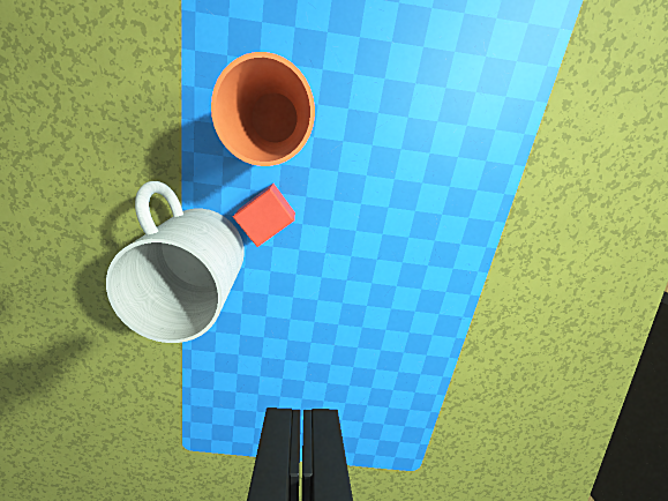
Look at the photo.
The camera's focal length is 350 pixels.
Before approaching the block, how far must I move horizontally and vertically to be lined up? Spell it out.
left four centimetres, up one centimetre
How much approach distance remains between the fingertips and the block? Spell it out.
twenty-four centimetres
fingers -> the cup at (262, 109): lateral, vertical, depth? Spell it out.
left four centimetres, up ten centimetres, forward twenty-eight centimetres
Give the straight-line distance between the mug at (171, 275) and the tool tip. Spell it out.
thirty-one centimetres
